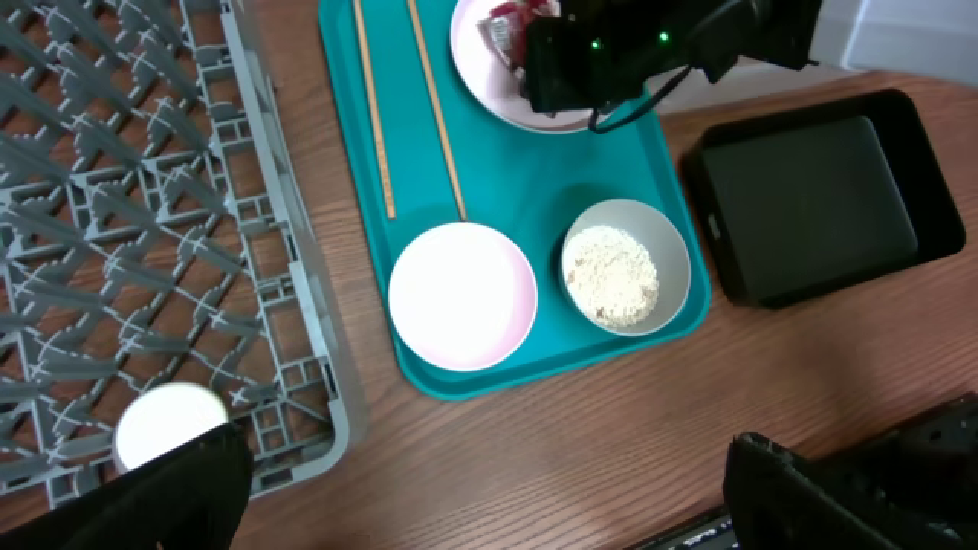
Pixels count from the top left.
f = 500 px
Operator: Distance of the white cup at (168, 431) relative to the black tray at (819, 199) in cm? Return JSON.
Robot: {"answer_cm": 62.2}
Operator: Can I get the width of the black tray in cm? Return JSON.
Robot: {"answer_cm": 19.3}
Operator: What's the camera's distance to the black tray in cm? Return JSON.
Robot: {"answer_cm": 53.3}
